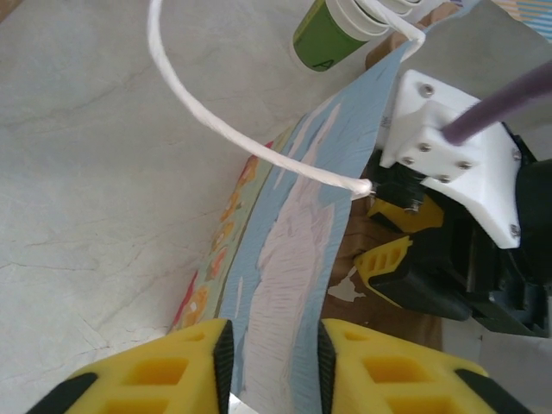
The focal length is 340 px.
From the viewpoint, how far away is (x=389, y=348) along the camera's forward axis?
71mm

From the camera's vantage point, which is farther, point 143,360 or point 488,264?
point 488,264

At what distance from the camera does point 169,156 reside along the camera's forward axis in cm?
34.6

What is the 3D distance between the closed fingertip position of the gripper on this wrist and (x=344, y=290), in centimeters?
16.1

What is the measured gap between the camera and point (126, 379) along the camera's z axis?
0.06 meters

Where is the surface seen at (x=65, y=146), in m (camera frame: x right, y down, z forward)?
(-0.186, -0.056, 0.304)

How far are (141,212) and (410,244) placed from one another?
0.25m

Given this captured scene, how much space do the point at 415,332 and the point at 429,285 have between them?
0.07 metres

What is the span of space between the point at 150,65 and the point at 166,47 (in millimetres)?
30

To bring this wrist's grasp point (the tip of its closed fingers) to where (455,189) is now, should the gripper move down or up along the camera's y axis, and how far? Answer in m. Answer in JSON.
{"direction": "up", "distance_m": 0.042}

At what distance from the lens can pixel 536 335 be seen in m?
0.15

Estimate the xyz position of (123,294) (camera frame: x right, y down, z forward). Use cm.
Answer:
(-13.2, 7.8, 30.3)

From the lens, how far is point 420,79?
0.442 feet

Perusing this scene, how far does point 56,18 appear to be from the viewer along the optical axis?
0.32 meters

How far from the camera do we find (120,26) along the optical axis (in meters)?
0.35

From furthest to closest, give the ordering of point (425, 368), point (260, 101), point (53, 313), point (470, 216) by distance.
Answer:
1. point (260, 101)
2. point (53, 313)
3. point (470, 216)
4. point (425, 368)

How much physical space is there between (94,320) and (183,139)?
0.629ft

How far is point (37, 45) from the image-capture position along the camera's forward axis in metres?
0.31

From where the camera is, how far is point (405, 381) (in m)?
0.07

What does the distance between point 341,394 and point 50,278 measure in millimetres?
293

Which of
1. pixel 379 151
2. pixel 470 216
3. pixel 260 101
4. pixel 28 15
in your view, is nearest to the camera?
pixel 379 151

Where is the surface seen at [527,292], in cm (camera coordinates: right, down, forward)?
(11.3, 3.7, 14.7)

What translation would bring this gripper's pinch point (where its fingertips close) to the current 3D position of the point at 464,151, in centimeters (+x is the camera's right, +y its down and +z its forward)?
(6.6, -5.5, 2.4)

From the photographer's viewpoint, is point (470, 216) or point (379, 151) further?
point (470, 216)

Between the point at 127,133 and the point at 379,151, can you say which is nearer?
the point at 379,151

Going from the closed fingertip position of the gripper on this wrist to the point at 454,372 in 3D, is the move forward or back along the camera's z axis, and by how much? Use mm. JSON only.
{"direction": "back", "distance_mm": 31}

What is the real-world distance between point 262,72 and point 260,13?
8.7 centimetres
